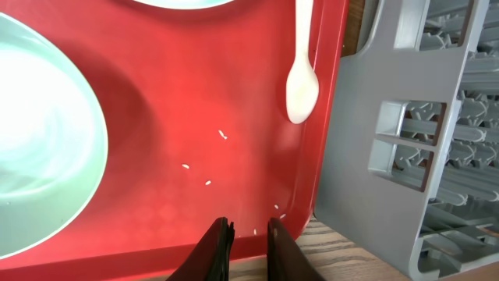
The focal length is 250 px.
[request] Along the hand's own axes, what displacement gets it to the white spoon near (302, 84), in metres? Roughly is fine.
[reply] right: 0.04, up: 0.02, forward: 0.14
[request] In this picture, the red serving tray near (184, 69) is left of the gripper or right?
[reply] left
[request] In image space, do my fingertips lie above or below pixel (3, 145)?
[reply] below
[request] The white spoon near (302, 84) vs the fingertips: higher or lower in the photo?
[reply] higher
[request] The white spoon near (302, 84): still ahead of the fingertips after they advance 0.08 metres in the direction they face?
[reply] yes
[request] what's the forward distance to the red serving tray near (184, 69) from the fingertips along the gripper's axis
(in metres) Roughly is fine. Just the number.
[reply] 0.12
